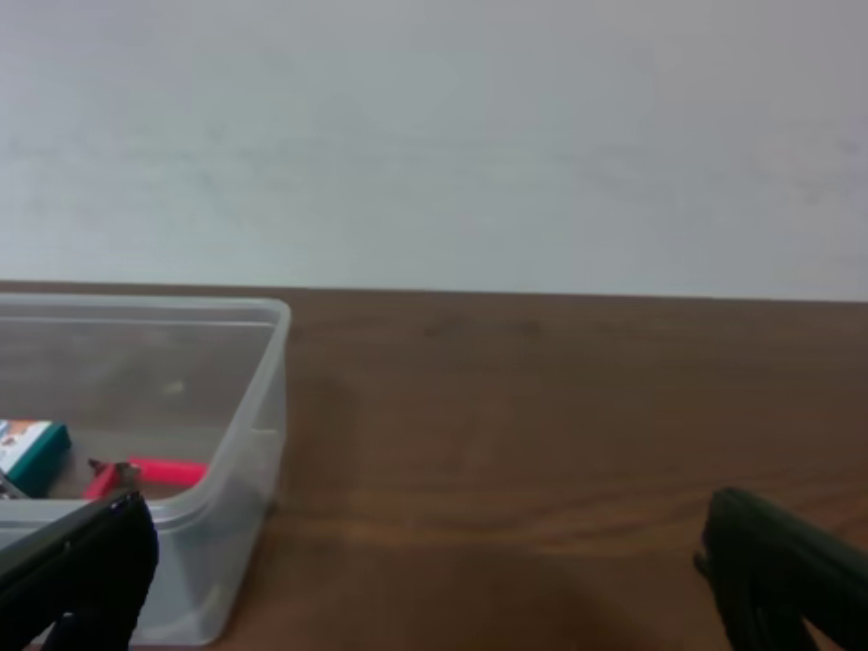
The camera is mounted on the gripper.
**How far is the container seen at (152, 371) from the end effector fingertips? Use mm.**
~360 mm

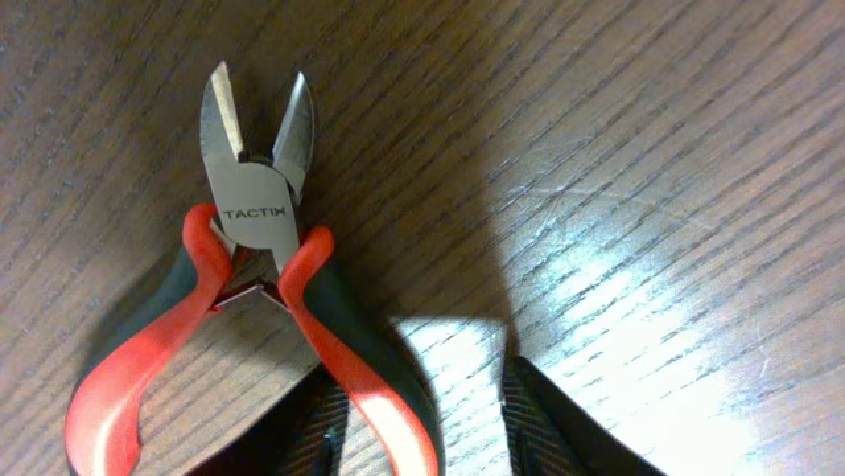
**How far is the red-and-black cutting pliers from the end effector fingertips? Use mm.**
~57 mm

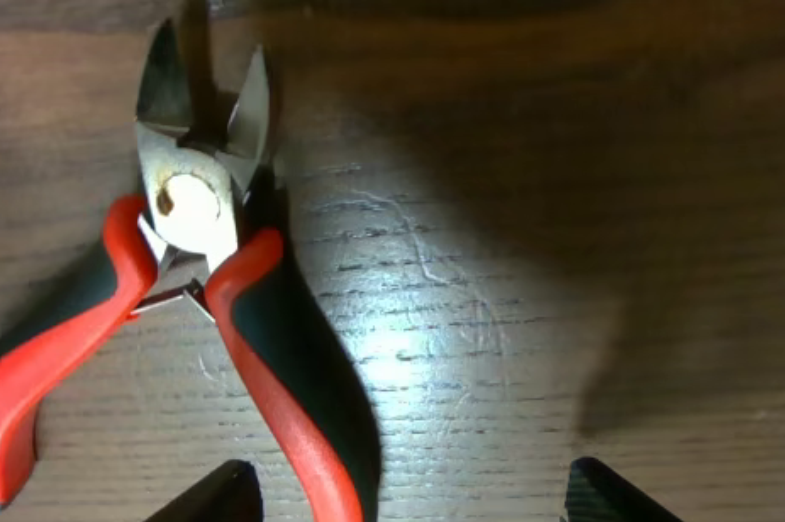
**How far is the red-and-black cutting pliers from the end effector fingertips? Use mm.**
~59 mm

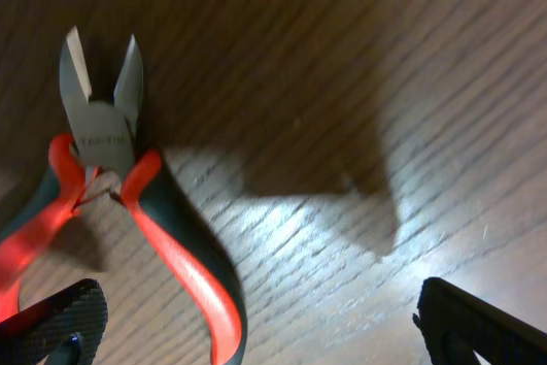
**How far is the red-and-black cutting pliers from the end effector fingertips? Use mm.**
~59 mm

